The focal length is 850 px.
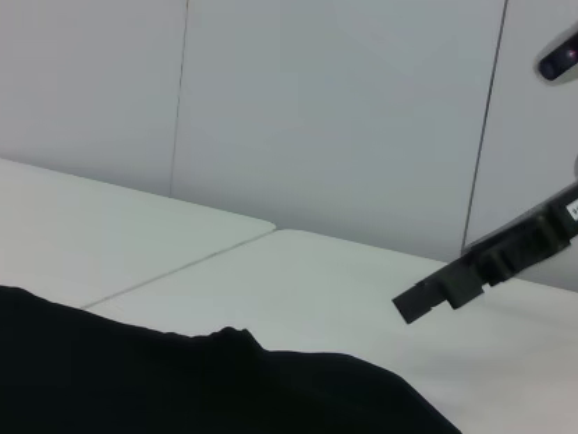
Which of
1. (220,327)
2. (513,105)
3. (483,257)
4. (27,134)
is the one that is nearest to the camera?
(483,257)

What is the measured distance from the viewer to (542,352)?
2.194 ft

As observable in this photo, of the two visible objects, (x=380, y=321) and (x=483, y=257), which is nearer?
(x=483, y=257)

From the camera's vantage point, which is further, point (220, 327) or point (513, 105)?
point (513, 105)

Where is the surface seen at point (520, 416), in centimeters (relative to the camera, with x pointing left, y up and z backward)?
(-14.4, -12.5, -55.4)

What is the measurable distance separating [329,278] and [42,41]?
494 mm

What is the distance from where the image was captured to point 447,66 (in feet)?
2.816

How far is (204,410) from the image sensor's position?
0.482 m

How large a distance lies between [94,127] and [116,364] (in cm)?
54.2

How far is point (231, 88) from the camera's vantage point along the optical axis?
94.4cm

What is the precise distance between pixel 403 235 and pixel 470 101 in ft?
0.506

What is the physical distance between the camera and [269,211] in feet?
3.131

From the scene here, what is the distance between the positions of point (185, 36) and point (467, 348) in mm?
491

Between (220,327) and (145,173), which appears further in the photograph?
(145,173)

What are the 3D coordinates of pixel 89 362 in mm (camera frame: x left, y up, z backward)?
(125, -91, -529)

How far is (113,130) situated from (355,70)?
1.008ft

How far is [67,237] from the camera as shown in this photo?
789 millimetres

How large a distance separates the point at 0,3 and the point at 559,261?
708mm

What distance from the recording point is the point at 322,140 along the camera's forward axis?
91.7 centimetres

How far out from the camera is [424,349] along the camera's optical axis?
2.095 ft

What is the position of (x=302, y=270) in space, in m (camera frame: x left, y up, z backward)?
(-0.013, -0.049, -0.789)

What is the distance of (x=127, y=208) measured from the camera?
916mm

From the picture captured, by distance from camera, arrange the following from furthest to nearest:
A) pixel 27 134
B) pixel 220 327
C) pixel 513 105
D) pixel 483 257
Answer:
pixel 27 134, pixel 513 105, pixel 220 327, pixel 483 257
